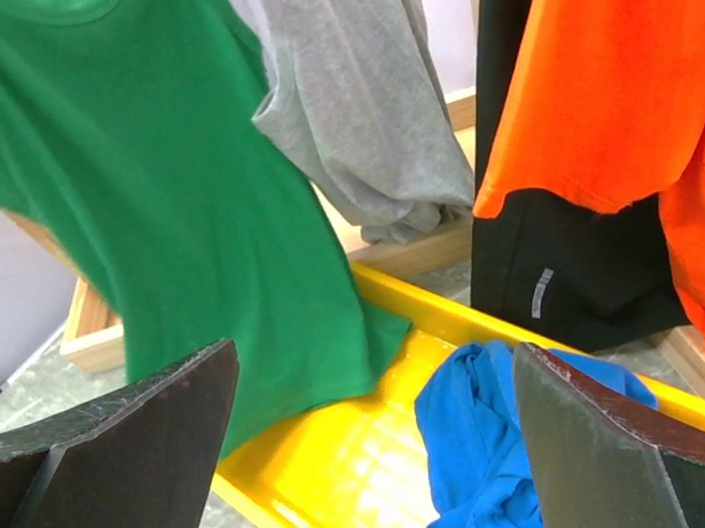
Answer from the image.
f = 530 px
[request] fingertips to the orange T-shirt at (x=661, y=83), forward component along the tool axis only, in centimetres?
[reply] I'd say 19.2 cm.
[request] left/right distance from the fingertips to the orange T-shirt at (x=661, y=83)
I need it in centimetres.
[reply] Should be 15.4 cm to the right.
